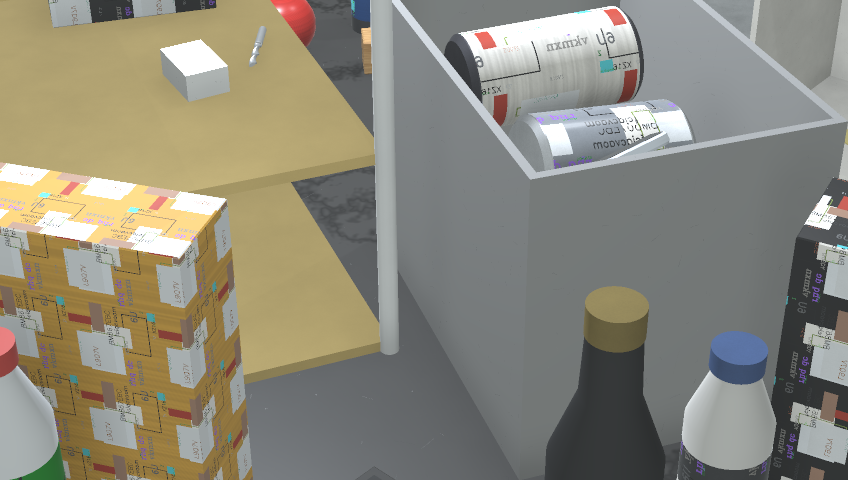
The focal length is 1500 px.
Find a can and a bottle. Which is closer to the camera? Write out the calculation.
Can: pixel (551, 63), depth: about 98.3 cm
Bottle: pixel (729, 415), depth: about 80.1 cm
Comparison: 80.1 < 98.3
Closer to the camera: bottle
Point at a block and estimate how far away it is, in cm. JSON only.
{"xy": [195, 70], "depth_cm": 103.1}
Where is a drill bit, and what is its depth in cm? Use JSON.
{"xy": [257, 45], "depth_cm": 109.8}
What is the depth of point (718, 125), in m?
1.021
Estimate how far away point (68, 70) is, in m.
1.076
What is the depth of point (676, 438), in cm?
97.3
